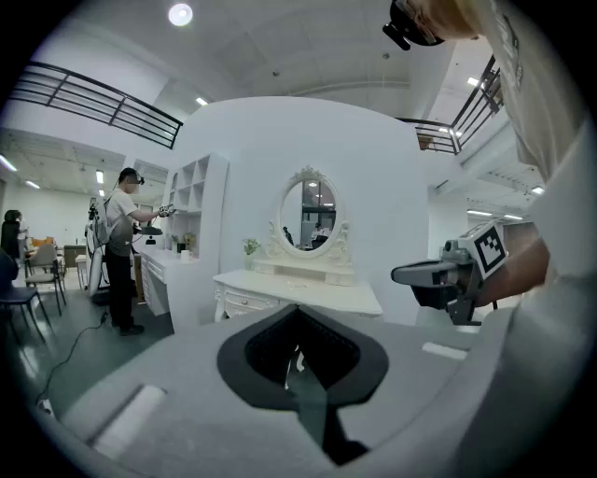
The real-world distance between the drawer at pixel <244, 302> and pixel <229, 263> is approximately 785 millimetres.
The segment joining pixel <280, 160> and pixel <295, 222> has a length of 624 millimetres.
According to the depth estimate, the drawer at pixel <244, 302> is 750 millimetres from the camera.
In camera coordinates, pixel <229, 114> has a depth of 1604 millimetres.
